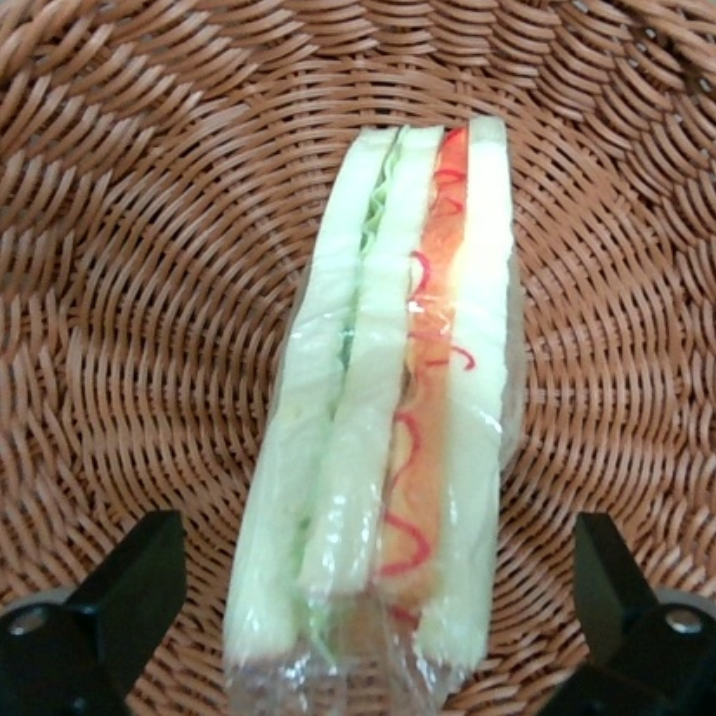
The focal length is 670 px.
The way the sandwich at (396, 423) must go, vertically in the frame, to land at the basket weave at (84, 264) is up.
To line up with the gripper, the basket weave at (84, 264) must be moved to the right in this image.
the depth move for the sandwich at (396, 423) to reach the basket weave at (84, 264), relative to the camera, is farther
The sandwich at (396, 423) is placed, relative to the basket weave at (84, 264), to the right in this shot.
